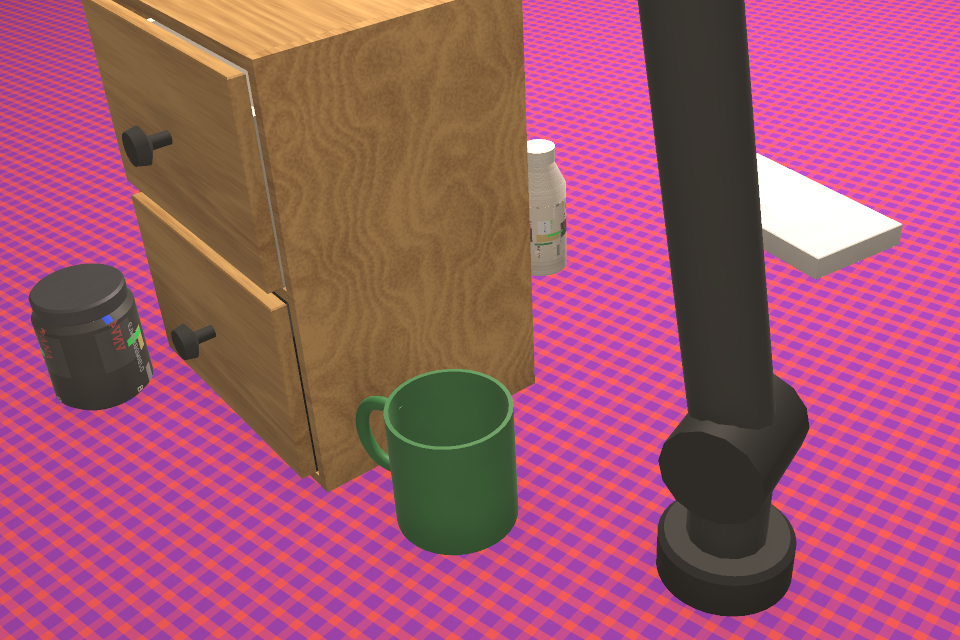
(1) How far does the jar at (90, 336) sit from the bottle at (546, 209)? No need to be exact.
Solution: Approximately 0.40m.
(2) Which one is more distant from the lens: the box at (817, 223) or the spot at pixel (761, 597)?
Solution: The box at (817, 223).
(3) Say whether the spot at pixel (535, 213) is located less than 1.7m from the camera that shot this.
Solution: Yes.
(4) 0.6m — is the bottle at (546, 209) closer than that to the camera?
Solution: No.
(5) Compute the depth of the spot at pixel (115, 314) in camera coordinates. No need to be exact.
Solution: Approximately 0.87m.
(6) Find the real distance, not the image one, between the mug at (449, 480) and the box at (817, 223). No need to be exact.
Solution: Approximately 0.51m.
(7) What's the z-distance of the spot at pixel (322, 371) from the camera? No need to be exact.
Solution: Approximately 0.75m.
